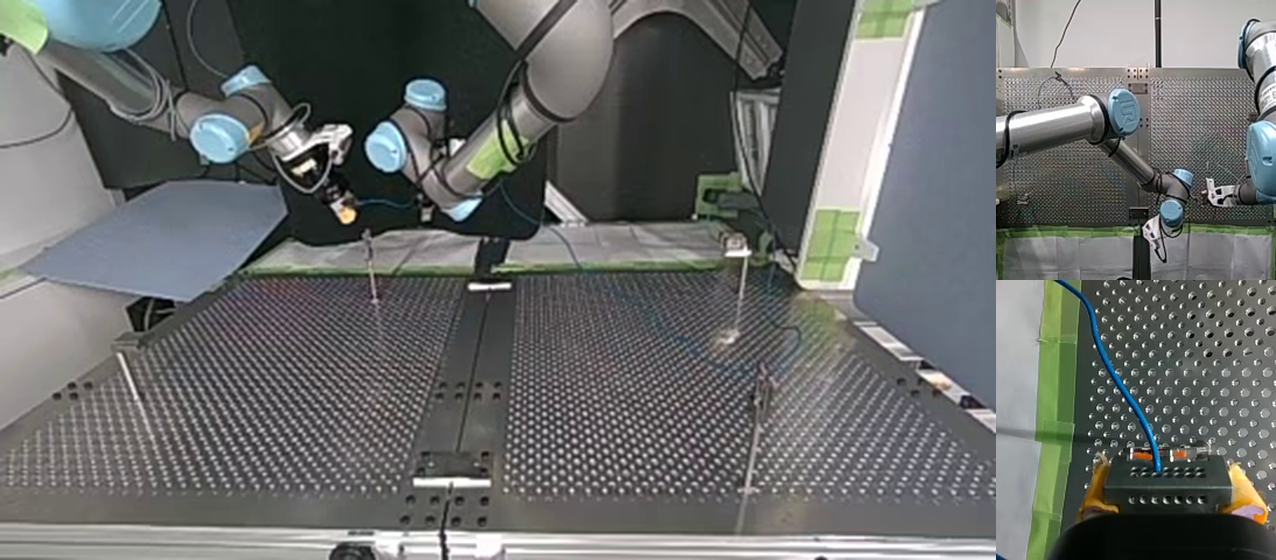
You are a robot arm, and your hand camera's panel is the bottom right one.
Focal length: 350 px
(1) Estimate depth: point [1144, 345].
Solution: Approx. 39.1 cm.
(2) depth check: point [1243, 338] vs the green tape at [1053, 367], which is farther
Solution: The green tape at [1053, 367].
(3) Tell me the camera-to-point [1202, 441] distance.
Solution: Approx. 35.6 cm.
